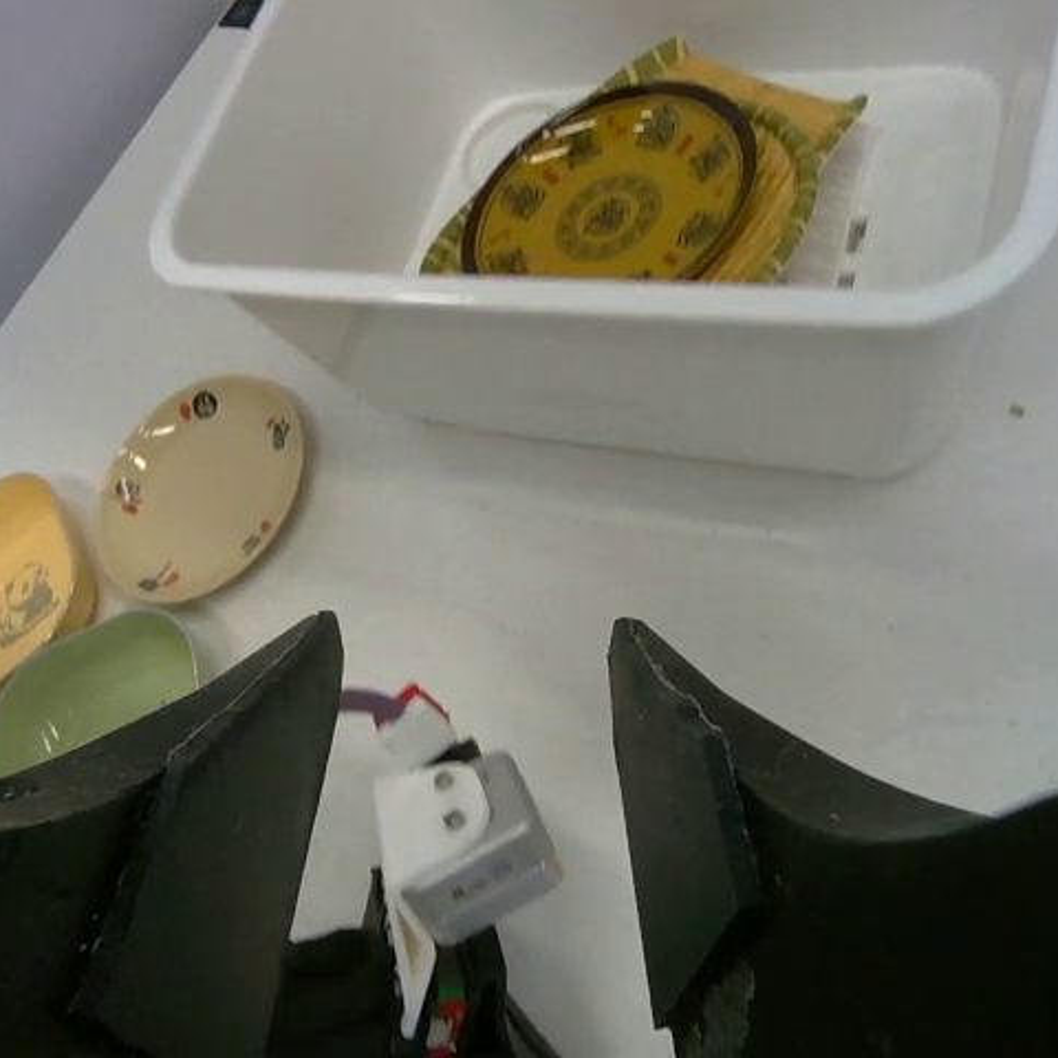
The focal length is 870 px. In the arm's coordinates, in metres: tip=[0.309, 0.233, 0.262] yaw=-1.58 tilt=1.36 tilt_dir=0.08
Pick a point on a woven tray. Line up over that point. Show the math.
Woven tray: at (801, 177)
Going straight down, the gripper lands at: (714, 830)
Offset right in the image ≈ 0.077 m
Offset up in the image ≈ 0.251 m
Image right, in the arm's axes = (cos(yaw), sin(yaw)) = (cos(-1.58), sin(-1.58)) = (-0.009, -1.000)
Image up, in the arm's axes = (-sin(yaw), cos(yaw)) = (1.000, -0.009)
Move = offset right × image right + offset up × image up = 0.077 × (-0.009, -1.000) + 0.251 × (1.000, -0.009) = (0.250, -0.079) m
Target = tip + move = (0.309, 0.233) + (0.250, -0.079) = (0.559, 0.154) m
Distance to move = √(0.250² + (-0.079)²) = 0.262 m
Lined up before moving (within 0.02 m)? 0.262 ≥ 0.02, so no
